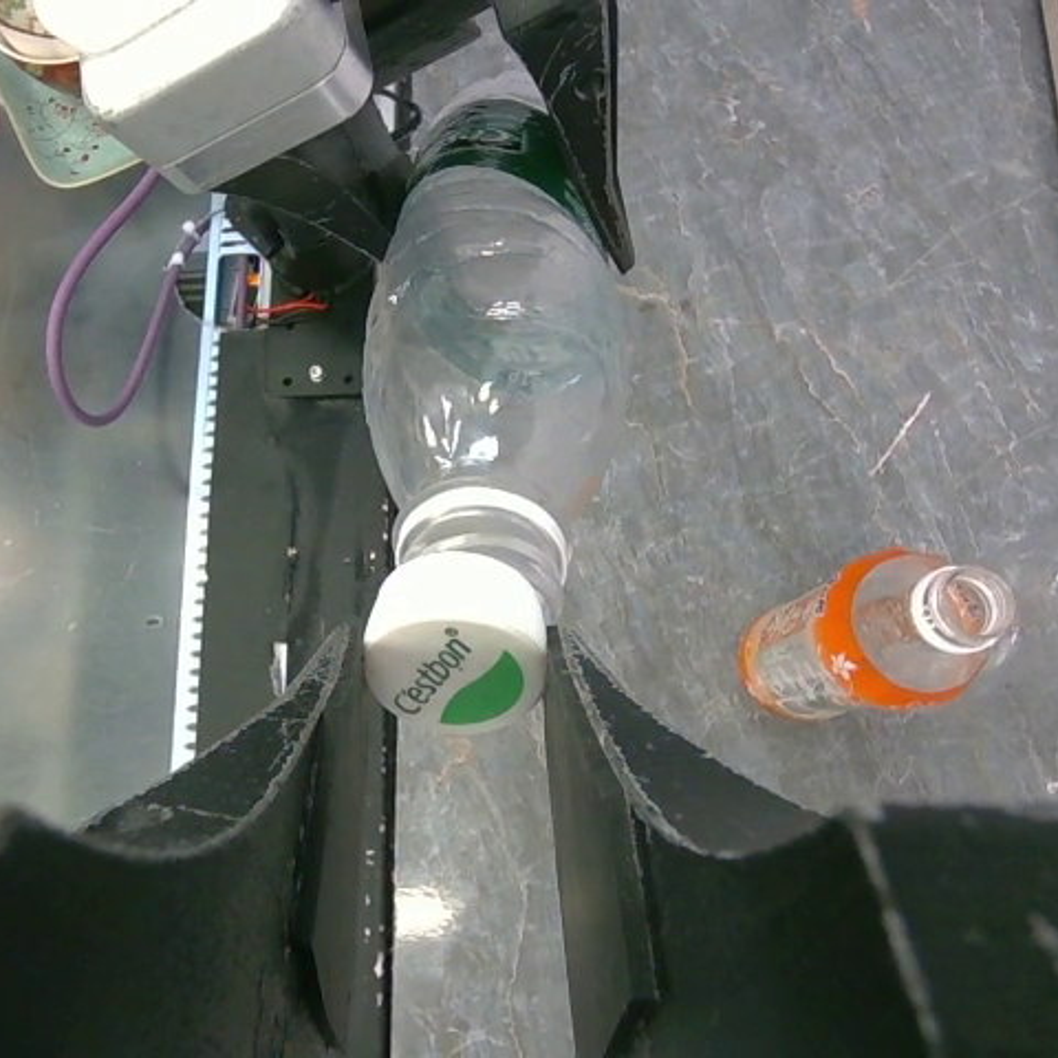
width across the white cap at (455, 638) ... 0.028m.
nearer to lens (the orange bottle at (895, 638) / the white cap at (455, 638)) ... The white cap.
